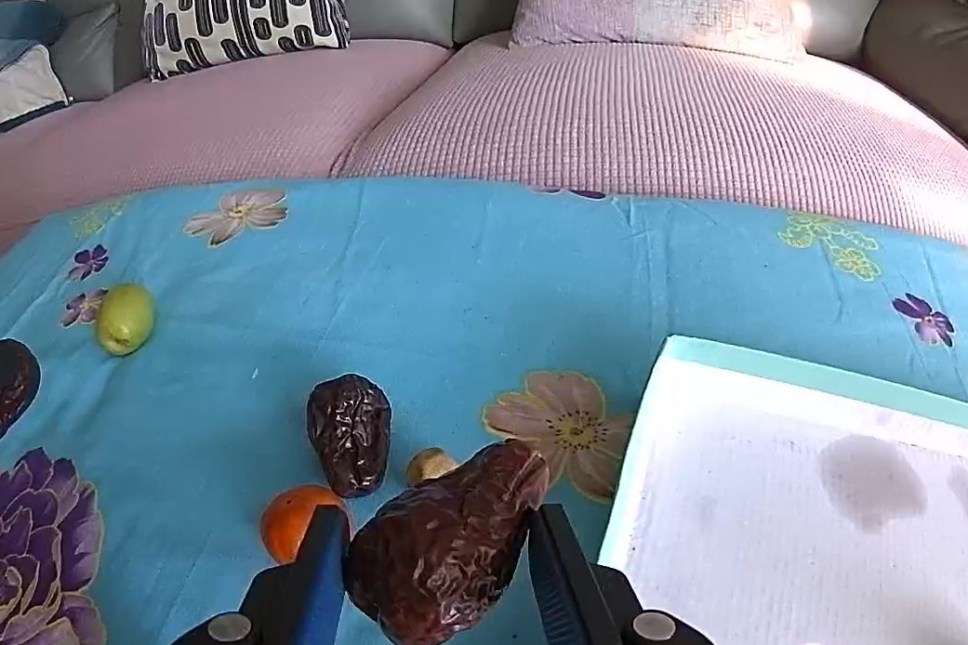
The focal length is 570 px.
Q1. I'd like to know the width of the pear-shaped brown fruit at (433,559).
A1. 30mm

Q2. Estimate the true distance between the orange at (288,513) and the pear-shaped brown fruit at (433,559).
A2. 114mm

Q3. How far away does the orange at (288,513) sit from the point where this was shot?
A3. 206mm

